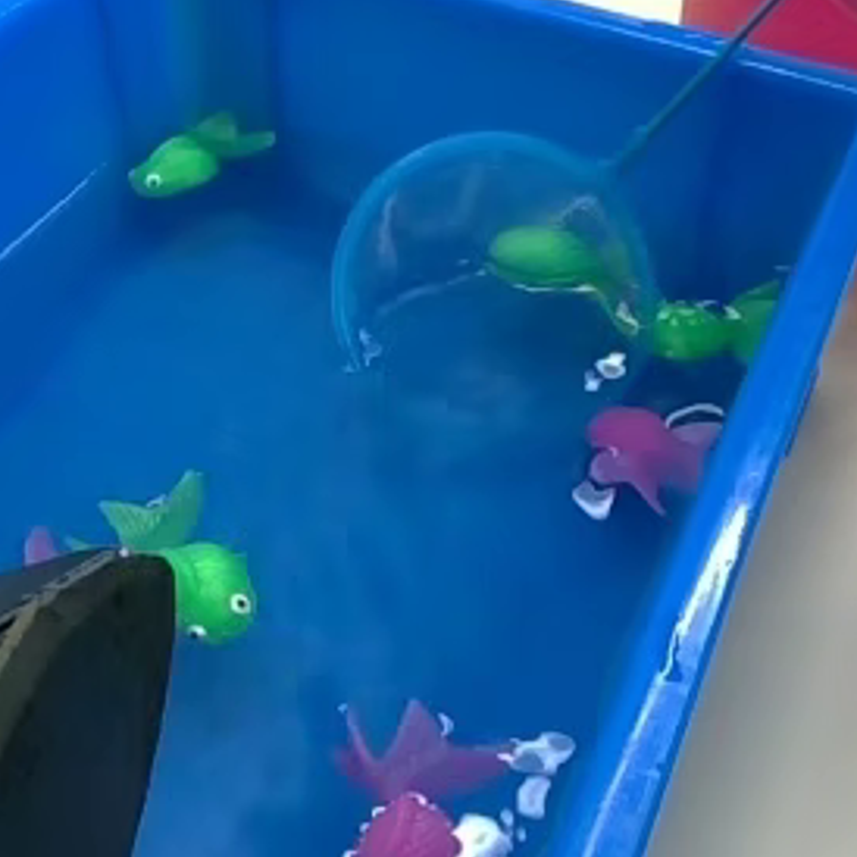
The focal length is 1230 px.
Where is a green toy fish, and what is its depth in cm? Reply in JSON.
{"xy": [189, 157], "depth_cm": 30.2}
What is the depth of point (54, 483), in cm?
24.3
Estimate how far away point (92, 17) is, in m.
0.266
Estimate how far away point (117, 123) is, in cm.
28.7
